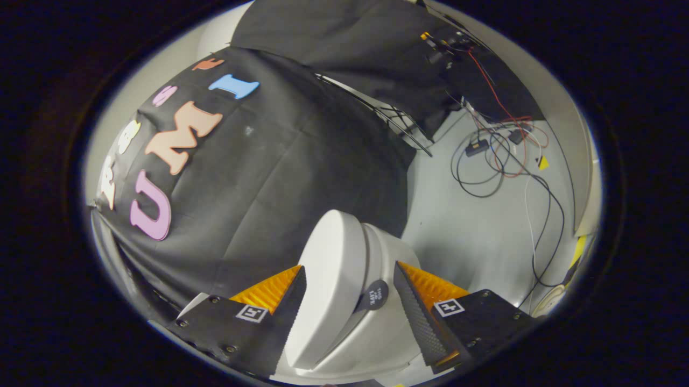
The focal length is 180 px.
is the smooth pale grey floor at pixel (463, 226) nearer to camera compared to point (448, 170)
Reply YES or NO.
YES.
